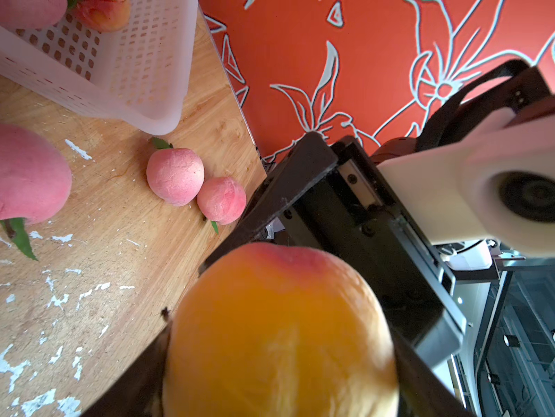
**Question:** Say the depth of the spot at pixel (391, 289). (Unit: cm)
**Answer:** 13.0

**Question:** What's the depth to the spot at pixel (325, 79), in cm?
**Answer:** 51.1

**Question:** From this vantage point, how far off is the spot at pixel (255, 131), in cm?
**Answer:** 62.3

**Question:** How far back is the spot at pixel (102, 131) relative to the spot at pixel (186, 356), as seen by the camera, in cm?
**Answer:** 16.1

